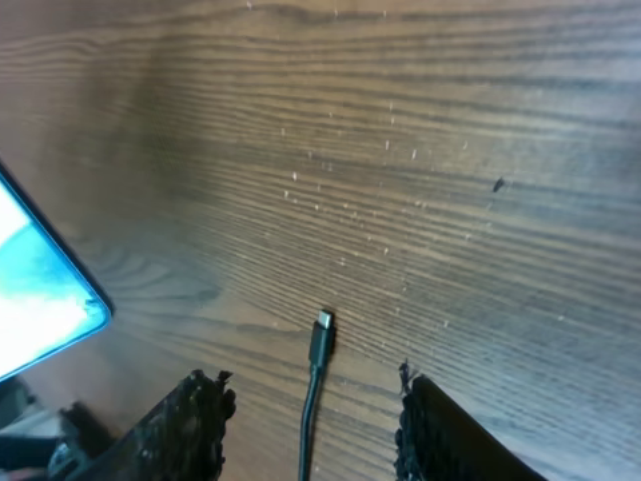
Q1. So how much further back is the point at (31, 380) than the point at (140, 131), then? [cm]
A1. 27.5

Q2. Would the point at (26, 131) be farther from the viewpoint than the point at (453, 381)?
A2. Yep.

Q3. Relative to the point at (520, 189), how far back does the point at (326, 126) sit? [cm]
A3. 4.6

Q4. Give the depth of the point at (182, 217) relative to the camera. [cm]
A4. 27.9

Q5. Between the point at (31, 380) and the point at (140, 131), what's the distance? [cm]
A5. 45.9

